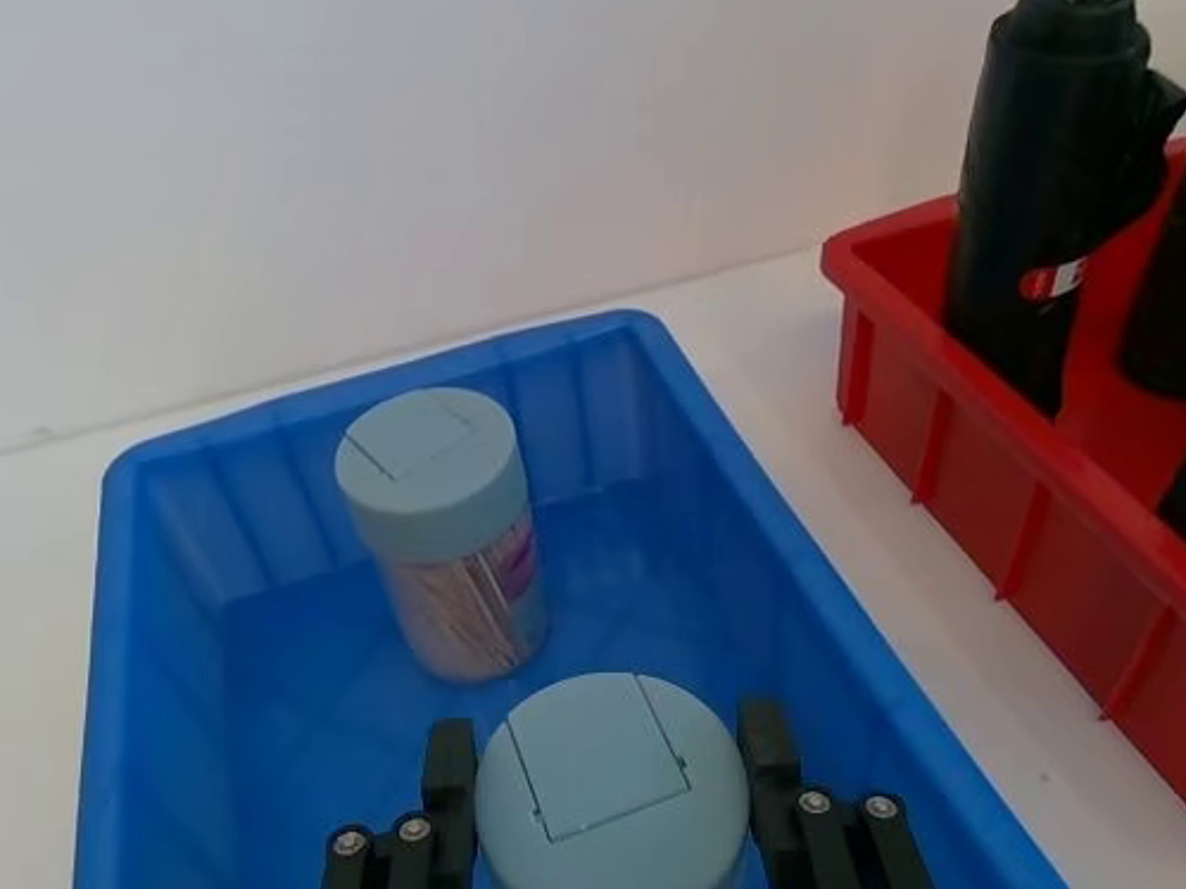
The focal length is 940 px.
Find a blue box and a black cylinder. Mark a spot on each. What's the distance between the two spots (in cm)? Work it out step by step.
Blue box: pixel (262, 707), depth: about 28.5 cm
Black cylinder: pixel (1075, 120), depth: about 23.0 cm
Difference across the image: about 27.1 cm
Depth difference = 28.5 - 23.0 = 5.5 cm
Distance = sqrt(difference across the image^2 + depth difference^2) = sqrt(27.1^2 + 5.5^2) = 27.7 cm
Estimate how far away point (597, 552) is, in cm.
31.6
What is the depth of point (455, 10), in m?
0.339
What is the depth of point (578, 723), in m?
0.178
